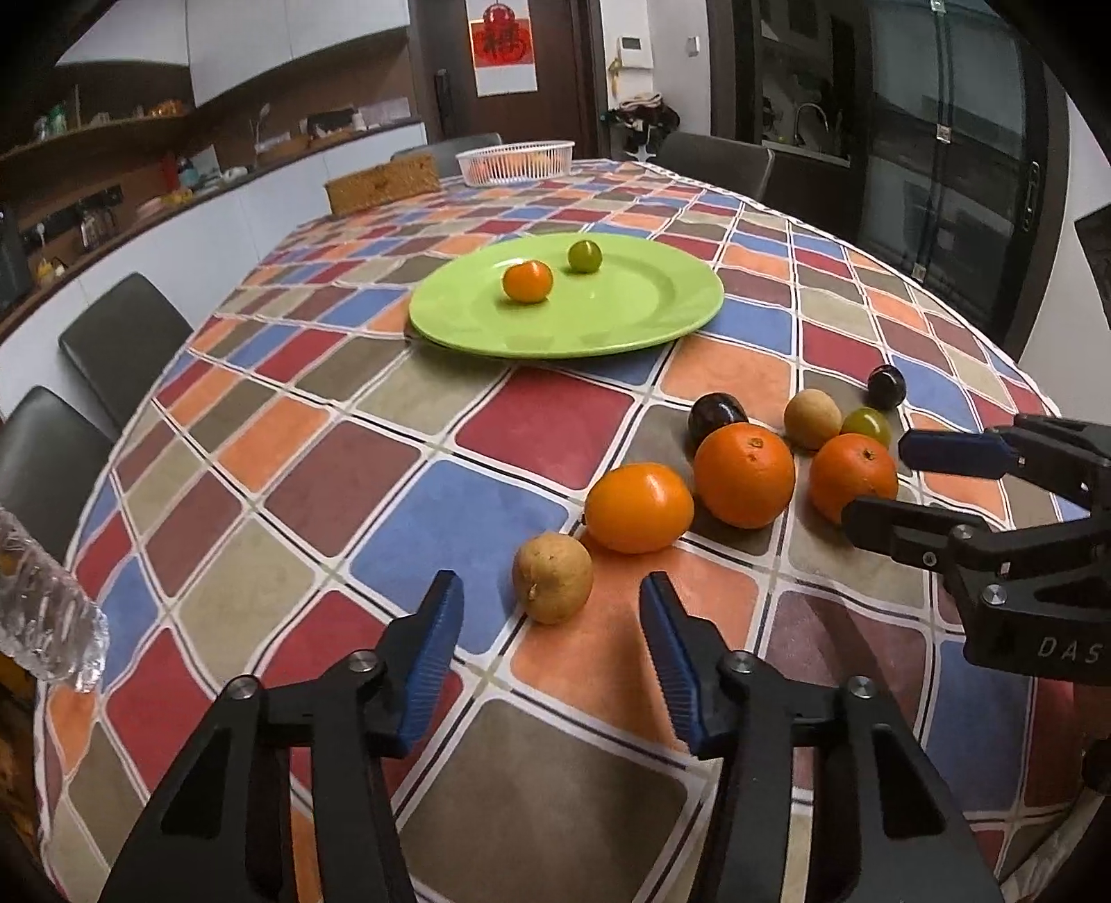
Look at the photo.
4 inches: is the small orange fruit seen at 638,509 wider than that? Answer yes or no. no
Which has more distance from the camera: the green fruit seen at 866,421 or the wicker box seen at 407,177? the wicker box
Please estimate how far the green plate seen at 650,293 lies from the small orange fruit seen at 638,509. approximately 8.1 inches
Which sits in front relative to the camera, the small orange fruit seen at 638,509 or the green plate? the small orange fruit
